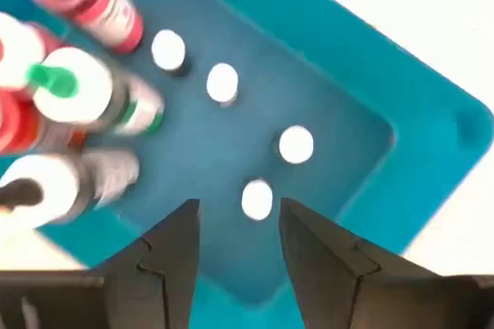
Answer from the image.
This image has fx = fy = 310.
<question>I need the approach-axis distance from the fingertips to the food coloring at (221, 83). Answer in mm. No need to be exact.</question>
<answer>73 mm</answer>
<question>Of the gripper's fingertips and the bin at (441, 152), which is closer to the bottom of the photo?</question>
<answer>the gripper's fingertips</answer>
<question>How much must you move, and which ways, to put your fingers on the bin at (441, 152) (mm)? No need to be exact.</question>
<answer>110 mm to the right; 4 mm up; 57 mm forward</answer>
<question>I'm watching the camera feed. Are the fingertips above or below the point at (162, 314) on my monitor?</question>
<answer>above</answer>
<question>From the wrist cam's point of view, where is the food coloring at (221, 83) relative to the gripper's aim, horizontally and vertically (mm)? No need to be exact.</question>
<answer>6 mm to the left; 37 mm up</answer>
